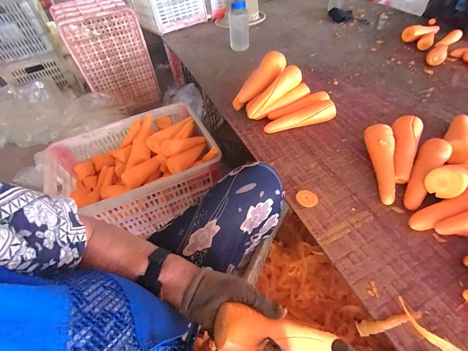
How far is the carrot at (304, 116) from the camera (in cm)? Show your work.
Edge pixels: (263, 131), (335, 107)
Actual size ≈ 20.9 cm
Size in pixels = sqrt((335 - 263)^2 + (131 - 107)^2) = 76 px
Focal length ≈ 230 px
Depth = focal length * actual size / size in pixels = 230 * 20.9 / 76 = 63.2 cm
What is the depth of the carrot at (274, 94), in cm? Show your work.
Edge pixels: (299, 68), (249, 118)
Actual size ≈ 19.9 cm
Size in pixels = sqrt((299 - 249)^2 + (118 - 68)^2) = 71 px
Depth = focal length * actual size / size in pixels = 230 * 19.9 / 71 = 64.5 cm
